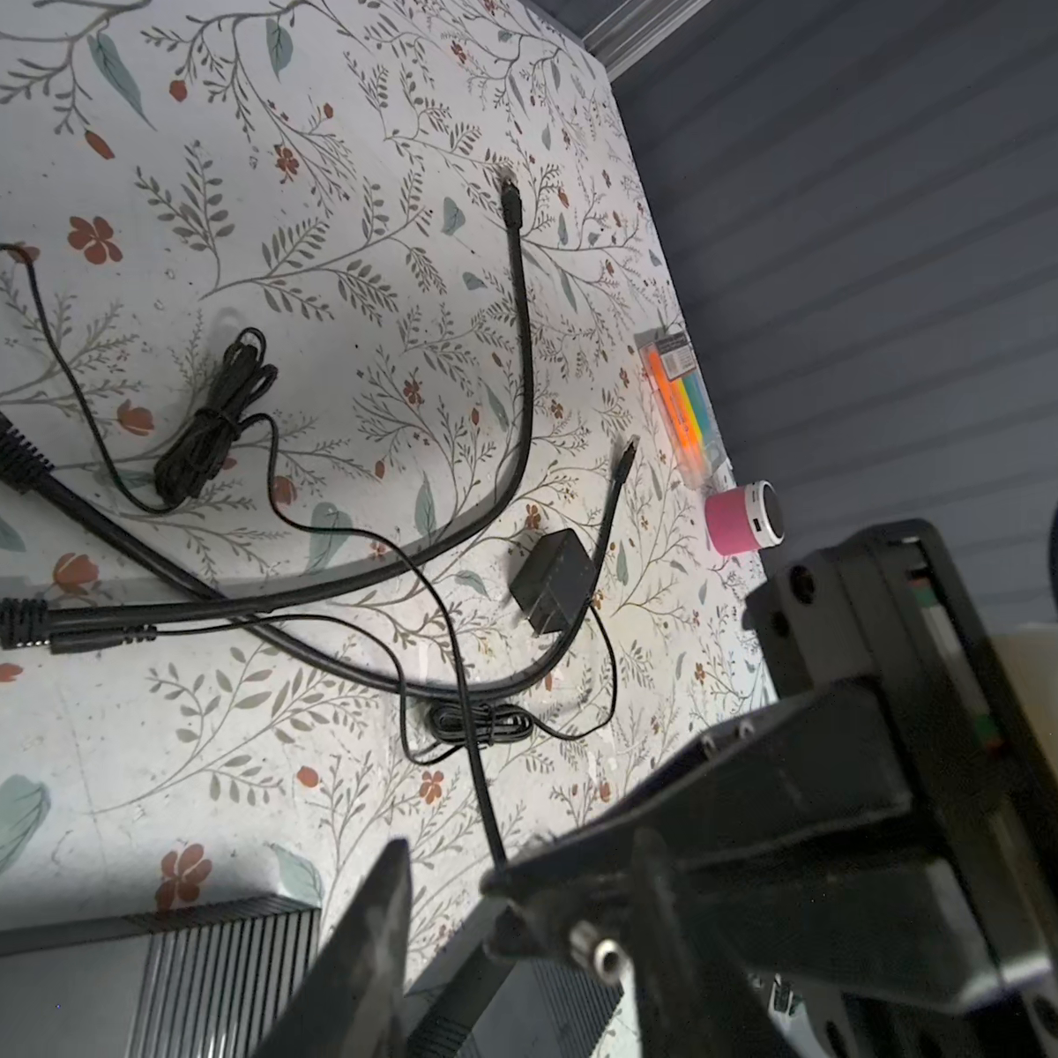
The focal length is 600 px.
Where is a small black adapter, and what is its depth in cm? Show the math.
Position in the image: (552, 585)
Edge pixels: (529, 620), (581, 542)
Span in the image = √((581 - 529)² + (620 - 542)²) = 94 px
True span ≈ 5.4 cm
Distance from the camera = focal length × true span / span in the image = 600 × 5.4 / 94 = 34.5 cm
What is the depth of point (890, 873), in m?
0.097
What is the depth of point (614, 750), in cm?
38.8
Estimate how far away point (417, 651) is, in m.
0.278
